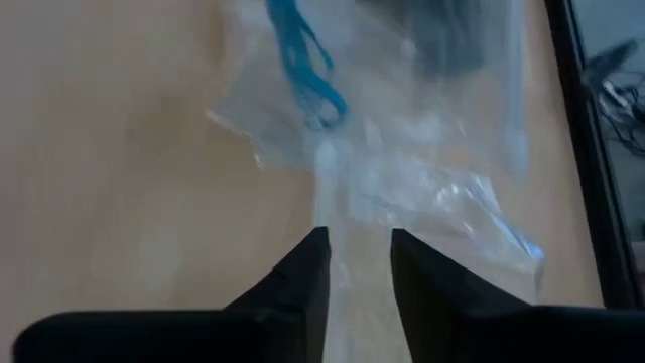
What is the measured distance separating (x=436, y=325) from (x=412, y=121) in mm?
219

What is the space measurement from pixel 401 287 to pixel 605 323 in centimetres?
5.9

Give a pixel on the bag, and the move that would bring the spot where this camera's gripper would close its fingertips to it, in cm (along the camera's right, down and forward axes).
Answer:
(404, 151), offset (5.1, -4.2, 14.8)

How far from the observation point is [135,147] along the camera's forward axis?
19.2 centimetres

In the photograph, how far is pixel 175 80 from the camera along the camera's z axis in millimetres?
211

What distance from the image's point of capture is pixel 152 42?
8.39 inches

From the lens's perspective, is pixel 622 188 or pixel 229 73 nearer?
pixel 229 73

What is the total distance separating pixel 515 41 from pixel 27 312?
45.1 cm

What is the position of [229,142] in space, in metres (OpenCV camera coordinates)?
(-0.062, -0.025, 0.212)

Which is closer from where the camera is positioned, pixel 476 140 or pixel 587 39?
pixel 476 140

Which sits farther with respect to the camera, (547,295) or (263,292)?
(547,295)

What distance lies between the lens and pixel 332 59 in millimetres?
258

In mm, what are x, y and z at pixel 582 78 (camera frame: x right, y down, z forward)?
(263, -106, 333)

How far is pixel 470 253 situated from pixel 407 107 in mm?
126

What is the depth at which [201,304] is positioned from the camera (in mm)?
180

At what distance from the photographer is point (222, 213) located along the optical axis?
198mm

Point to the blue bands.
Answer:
(301, 61)

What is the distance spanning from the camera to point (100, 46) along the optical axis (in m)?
0.20

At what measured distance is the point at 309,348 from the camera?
0.07 metres
